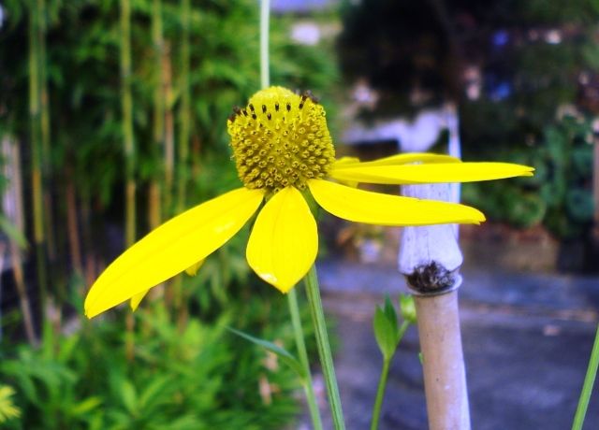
how far is it the yellow flower located at 284,188 to the knot on pole located at 432,279
(in centimeters) No need to be exact.
Answer:
4 centimeters.
Compute the real length of the drooping yellow petal located at 430,172. (in centimeters) No need to be exact.
Answer:
4 centimeters.
Tell me how long the yellow flower is, end to end. (in centimeters) No need to be exact.
Answer:
10 centimeters.
camera to the yellow flower distance pls
(in centimeters) No need to be exact.
Answer:
25 centimeters.
